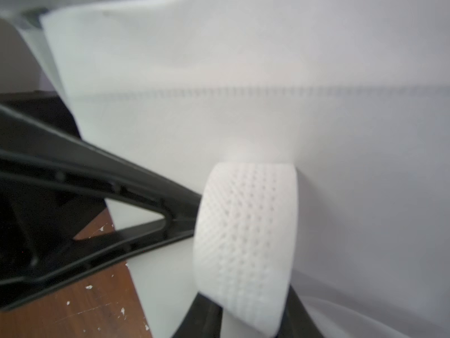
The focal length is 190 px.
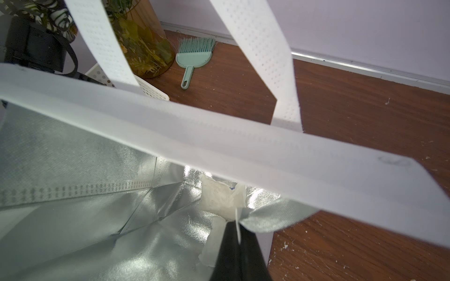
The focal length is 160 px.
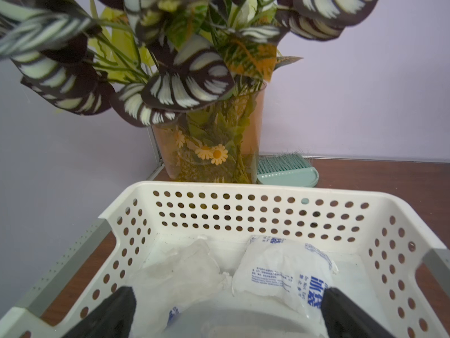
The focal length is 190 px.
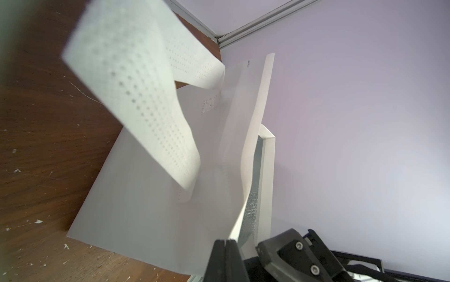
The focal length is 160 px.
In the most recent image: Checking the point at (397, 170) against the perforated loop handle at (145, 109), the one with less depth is the perforated loop handle at (145, 109).
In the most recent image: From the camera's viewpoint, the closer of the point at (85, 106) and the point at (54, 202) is the point at (54, 202).
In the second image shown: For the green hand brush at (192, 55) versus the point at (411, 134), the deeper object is the green hand brush at (192, 55).
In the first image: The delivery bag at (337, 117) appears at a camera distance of 0.059 m.
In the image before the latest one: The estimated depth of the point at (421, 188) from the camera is 0.315 m.
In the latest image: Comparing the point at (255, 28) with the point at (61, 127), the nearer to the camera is the point at (61, 127).
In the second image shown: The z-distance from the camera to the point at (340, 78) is 0.406 m.
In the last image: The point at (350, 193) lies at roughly 0.559 m from the camera.
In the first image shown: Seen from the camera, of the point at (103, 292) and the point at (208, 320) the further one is the point at (103, 292).
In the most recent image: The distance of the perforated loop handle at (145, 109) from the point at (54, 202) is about 0.283 m.
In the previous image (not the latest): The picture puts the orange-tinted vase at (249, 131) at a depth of 0.260 m.
